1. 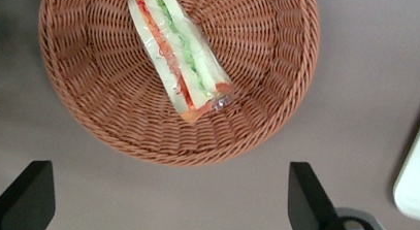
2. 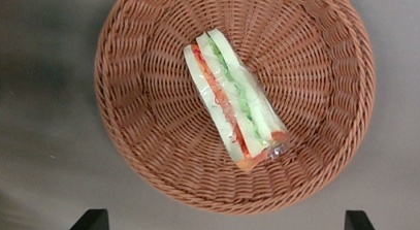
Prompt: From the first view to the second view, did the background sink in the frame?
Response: yes

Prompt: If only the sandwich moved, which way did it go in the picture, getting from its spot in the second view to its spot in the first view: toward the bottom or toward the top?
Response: toward the top

